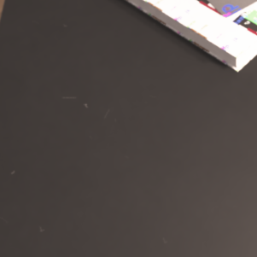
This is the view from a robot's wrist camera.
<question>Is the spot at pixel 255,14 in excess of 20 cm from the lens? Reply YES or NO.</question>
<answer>YES</answer>
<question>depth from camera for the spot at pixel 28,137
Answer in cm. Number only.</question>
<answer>33</answer>
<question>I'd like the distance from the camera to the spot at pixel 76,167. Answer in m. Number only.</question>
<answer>0.30</answer>
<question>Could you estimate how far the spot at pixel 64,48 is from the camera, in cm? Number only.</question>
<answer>37</answer>
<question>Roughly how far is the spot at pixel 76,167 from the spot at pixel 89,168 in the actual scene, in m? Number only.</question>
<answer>0.01</answer>
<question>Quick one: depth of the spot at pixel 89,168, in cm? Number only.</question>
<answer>30</answer>
